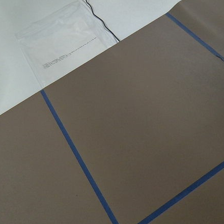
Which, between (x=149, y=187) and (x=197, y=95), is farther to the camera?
(x=197, y=95)

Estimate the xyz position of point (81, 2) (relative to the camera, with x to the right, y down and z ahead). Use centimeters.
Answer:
(-11.8, -42.1, 91.6)

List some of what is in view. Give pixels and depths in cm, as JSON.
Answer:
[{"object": "plastic bag", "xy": [63, 36], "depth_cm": 84.8}]

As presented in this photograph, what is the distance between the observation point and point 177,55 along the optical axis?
58.1cm

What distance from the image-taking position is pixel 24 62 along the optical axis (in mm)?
828

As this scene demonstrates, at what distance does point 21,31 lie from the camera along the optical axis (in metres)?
0.908

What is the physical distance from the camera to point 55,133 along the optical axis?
551 millimetres

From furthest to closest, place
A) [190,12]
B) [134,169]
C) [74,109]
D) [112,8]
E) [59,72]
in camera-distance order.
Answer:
[112,8] > [59,72] > [190,12] > [74,109] > [134,169]

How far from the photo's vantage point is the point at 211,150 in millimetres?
461

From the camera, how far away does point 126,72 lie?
1.935ft

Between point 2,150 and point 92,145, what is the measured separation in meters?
0.218

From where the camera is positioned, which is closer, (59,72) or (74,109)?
(74,109)

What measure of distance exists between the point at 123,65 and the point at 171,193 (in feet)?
1.076

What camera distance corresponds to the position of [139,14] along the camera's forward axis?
0.825m

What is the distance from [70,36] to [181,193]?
2.112ft

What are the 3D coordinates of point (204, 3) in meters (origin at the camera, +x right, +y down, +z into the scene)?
(0.253, -0.297, 0.642)

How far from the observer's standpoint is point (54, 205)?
1.560 ft

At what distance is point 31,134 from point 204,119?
0.393 meters
